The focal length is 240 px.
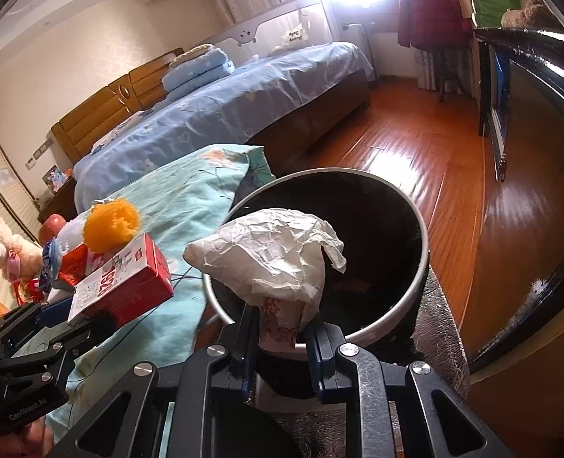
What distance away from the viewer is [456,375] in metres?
0.212

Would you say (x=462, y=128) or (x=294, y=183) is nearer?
(x=294, y=183)

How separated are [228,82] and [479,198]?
1.067 m

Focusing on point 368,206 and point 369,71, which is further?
point 369,71

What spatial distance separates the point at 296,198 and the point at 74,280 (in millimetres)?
285

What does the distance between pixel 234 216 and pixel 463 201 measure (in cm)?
87.9

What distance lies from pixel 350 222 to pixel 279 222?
19.8 centimetres

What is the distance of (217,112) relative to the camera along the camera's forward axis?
0.731 metres

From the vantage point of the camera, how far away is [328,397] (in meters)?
0.062

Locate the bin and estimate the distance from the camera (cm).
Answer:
(416, 298), 14.8 cm

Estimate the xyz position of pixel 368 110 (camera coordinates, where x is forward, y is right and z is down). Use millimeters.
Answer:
(1492, 610, -840)

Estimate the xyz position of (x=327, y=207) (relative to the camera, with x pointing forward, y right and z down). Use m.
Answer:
(0.288, 0.055, -0.026)

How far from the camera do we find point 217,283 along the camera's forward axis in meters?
0.209

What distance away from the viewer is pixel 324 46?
1166mm

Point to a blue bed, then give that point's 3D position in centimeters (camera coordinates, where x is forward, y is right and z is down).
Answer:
(234,101), at (76.4, -16.4, -45.0)

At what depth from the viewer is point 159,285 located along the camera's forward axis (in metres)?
0.135

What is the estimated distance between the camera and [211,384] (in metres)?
0.061

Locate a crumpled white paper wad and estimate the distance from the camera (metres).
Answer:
(270, 259), 0.095 metres

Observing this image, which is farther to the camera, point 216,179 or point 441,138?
point 441,138

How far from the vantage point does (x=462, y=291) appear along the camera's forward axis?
1.700 feet
